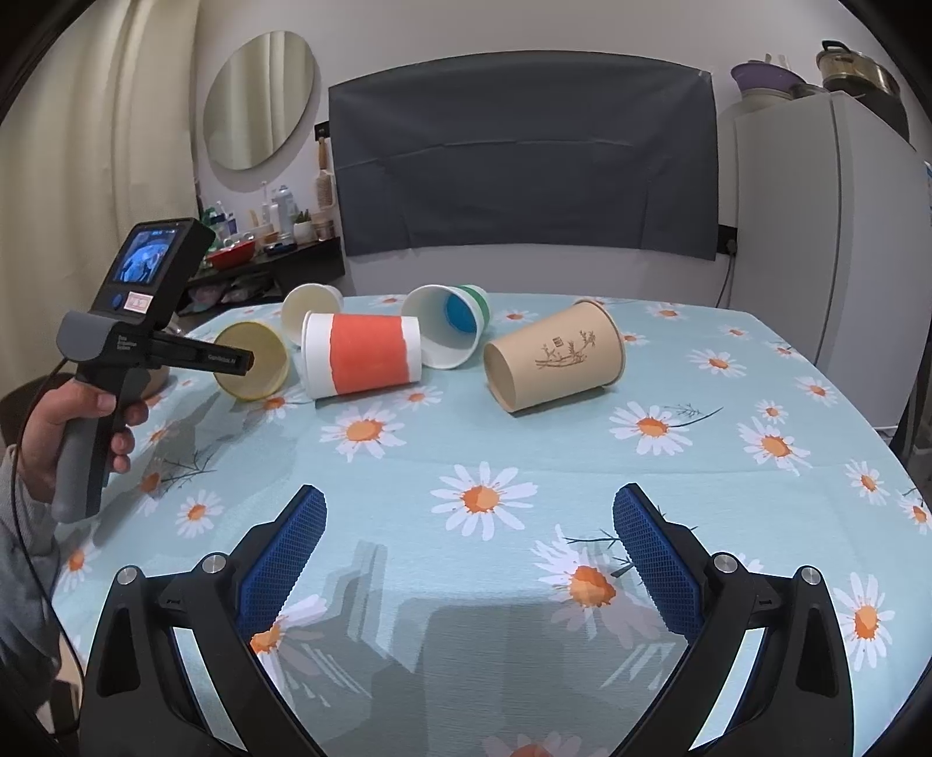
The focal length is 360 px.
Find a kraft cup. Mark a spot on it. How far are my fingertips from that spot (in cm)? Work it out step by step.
Where the fingertips would meet: pixel (468, 486), depth: about 12.9 cm
Kraft cup: pixel (568, 353), depth: about 23.0 cm
Forward = object depth - fingertip depth = 23.0 - 12.9 = 10.1 cm
Right of the fingertips: about 6.6 cm
Down from the fingertips: about -5.9 cm
Total distance = sqrt(forward^2 + right^2 + down^2) = sqrt(10.1^2 + 6.6^2 + (-5.9)^2) = 13.4 cm
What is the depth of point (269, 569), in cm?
6.7
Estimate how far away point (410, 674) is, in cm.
10.3
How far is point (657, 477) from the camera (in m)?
0.185
